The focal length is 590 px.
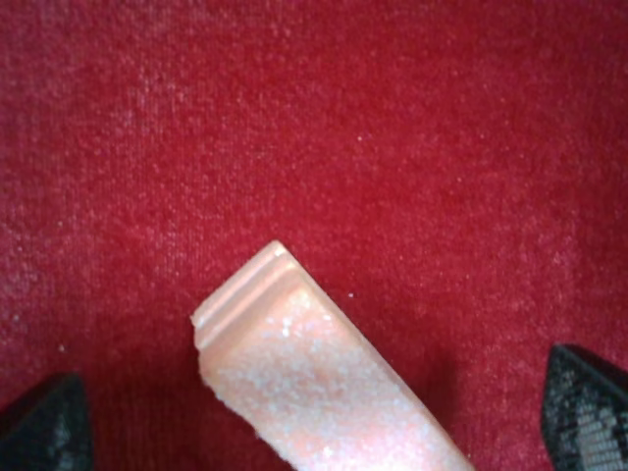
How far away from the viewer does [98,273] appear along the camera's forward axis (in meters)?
0.133

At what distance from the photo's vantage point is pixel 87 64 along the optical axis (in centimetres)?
12.5

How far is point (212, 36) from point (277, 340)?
0.219ft

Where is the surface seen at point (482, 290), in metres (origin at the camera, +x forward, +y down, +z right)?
(0.156, 0.014, 0.045)

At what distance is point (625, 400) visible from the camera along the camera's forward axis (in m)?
0.102

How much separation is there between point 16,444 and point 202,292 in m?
0.058

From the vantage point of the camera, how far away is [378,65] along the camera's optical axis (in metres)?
0.136

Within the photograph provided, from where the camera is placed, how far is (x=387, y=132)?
14.0 cm

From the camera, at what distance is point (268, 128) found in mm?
135

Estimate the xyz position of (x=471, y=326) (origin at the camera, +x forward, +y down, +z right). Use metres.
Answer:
(0.158, 0.023, 0.042)

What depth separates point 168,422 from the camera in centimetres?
14.5

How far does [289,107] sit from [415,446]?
78 mm

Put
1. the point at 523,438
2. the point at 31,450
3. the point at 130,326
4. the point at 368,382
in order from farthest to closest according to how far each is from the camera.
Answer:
the point at 523,438
the point at 130,326
the point at 368,382
the point at 31,450

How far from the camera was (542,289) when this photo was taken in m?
0.159

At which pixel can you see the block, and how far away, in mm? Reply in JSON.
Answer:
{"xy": [295, 364], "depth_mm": 113}

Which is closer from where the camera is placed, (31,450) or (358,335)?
(31,450)

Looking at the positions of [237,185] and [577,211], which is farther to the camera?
[577,211]

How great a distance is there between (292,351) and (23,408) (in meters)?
0.046
